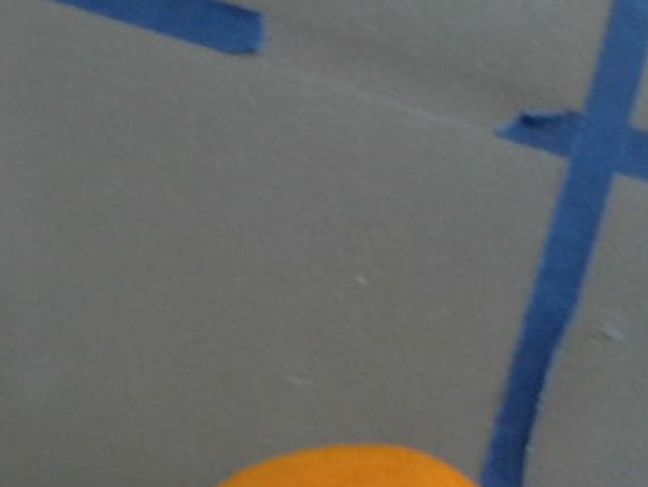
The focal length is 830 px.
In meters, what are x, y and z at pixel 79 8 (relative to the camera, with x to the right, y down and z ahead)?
(-0.050, -0.048, 0.164)

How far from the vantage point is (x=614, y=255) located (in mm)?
174

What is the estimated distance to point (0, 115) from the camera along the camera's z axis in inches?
6.43

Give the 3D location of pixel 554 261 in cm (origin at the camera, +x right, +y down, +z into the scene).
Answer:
(4.7, 0.4, 17.3)

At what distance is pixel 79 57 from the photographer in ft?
0.538

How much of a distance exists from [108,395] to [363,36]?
0.295 ft

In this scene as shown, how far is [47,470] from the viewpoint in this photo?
0.167 metres

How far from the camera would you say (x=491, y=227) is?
0.565 ft

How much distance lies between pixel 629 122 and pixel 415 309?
0.059m

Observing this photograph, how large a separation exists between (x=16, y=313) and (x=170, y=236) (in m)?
0.035

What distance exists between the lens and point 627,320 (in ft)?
0.575

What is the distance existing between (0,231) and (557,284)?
0.114m

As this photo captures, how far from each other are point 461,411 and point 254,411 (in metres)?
0.042

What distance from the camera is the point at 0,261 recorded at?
0.165 m

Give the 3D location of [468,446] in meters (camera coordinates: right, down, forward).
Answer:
(0.029, 0.041, 0.174)

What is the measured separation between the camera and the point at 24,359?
0.166 meters

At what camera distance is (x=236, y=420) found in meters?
0.170
